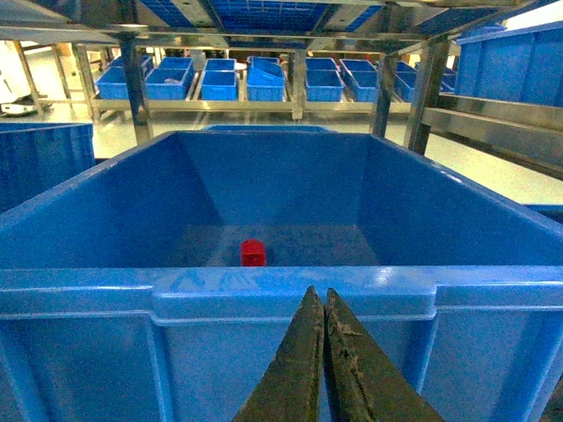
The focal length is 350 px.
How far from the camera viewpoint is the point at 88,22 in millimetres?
657

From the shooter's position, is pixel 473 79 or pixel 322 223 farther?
pixel 473 79

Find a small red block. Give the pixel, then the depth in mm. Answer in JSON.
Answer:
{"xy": [253, 253], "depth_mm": 471}

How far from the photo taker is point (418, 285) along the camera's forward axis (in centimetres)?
15.7

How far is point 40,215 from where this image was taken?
0.765 feet

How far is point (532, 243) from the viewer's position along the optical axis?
0.755 ft

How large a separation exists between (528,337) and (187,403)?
0.184 m

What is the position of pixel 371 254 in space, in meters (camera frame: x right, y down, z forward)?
(0.130, 0.058, 0.546)

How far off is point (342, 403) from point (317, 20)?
0.732m

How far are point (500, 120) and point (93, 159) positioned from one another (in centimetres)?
101.9

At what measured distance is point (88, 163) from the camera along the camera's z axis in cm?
95.2

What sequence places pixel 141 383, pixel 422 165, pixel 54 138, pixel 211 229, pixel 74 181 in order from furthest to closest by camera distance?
pixel 54 138, pixel 211 229, pixel 422 165, pixel 74 181, pixel 141 383

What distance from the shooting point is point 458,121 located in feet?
2.632

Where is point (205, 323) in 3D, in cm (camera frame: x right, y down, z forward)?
(-3.5, 4.6, 15.0)

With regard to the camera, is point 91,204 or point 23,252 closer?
point 23,252

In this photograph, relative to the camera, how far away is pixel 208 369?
0.176 meters

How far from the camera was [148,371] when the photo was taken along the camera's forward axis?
0.569 ft

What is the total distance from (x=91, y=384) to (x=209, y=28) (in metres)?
0.729
